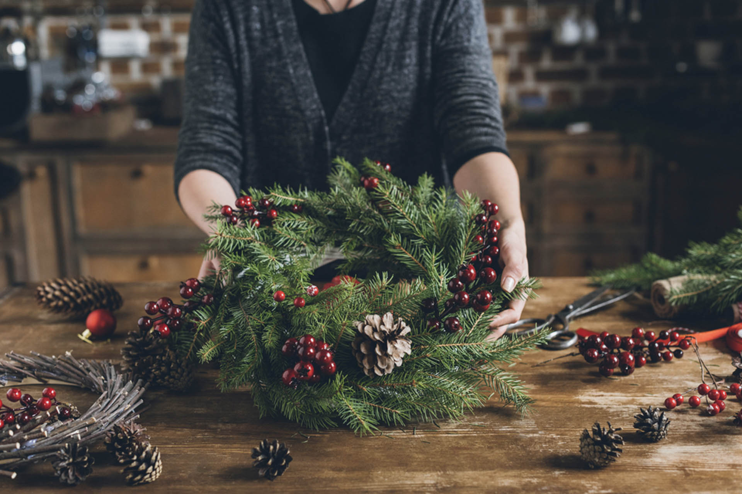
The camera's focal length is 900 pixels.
| the christmas wreath at (351, 318) length estimate (mm) | 388 |
| the red berry cluster at (470, 276) length estimate (mm) | 134 |
| the pine cone at (77, 296) length estimate (mm) | 108 |
| required jaw opening for the pine cone at (77, 296) (mm) | 52 |
| distance camera to the pine cone at (77, 296) (mm) | 1158 |
| the red berry cluster at (470, 276) vs the scissors farther | scissors |
| the christmas wreath at (351, 318) observed depth (mm) | 902 |
